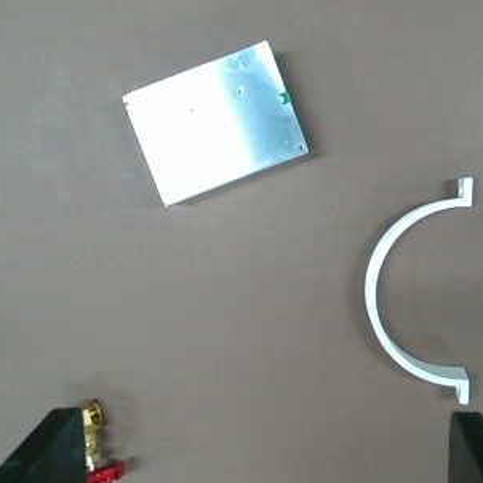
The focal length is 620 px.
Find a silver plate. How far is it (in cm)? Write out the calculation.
Pixel: (219, 123)
Edge pixels: (143, 152), (290, 96)
Size in the image = √((290 - 143)² + (152 - 96)²) = 157 px
Real size ≈ 13.0 cm
Depth = focal length · real size / size in the image = 620 · 13.0 / 157 = 51.3 cm
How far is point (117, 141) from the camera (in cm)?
55.5
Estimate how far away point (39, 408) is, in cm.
57.1
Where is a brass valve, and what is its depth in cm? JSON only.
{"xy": [98, 437], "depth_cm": 56.6}
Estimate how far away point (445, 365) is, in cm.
56.7
